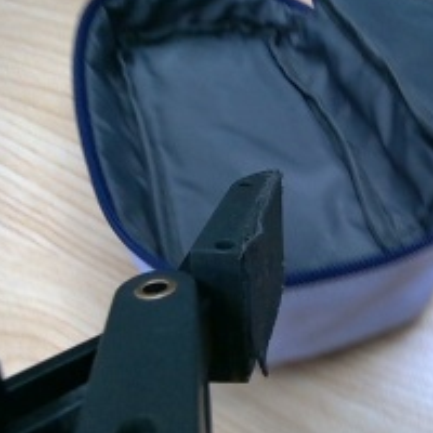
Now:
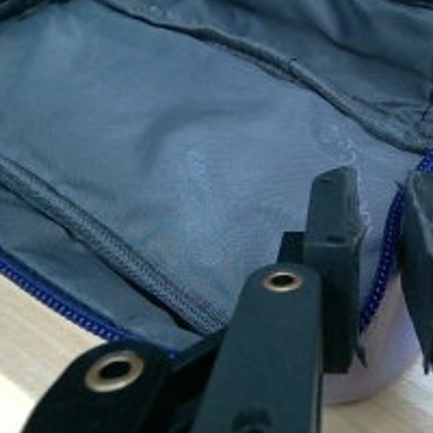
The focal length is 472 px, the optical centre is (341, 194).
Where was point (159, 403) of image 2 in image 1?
on the gripper
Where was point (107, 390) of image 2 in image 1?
on the gripper
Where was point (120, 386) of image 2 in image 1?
on the gripper
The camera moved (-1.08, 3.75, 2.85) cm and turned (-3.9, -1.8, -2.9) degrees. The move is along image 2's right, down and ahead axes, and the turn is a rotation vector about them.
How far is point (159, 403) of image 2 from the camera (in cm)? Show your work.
Match in image 1: it moves with the camera, so can't triangulate
Depth ≈ 5.3 cm
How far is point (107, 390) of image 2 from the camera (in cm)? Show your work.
Match in image 1: it moves with the camera, so can't triangulate
Depth ≈ 5.3 cm
